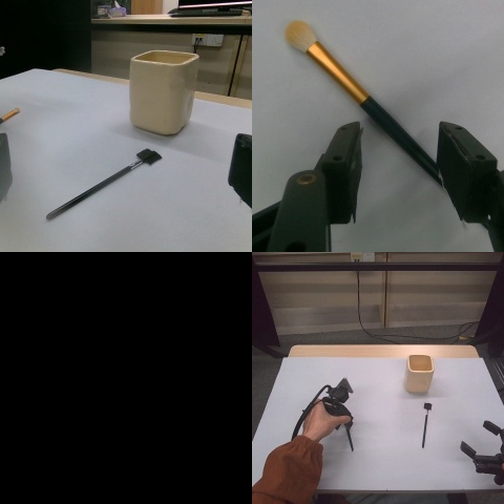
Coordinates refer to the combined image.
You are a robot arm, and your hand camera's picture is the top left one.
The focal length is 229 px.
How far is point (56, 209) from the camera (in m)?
0.231
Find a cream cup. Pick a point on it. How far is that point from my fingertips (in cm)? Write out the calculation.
Where the fingertips would meet: at (117, 138), depth ≈ 11.2 cm
Cream cup: at (163, 91), depth ≈ 31.1 cm
Forward = object depth − fingertip depth = 31.1 − 11.2 = 19.9 cm
Right of the fingertips ≈ 7.8 cm
Down from the fingertips ≈ -5.2 cm
Distance = √(forward² + right² + down²) = √(19.9² + 7.8² + (-5.2)²) = 22.0 cm
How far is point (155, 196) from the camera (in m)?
0.243
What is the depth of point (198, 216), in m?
0.217
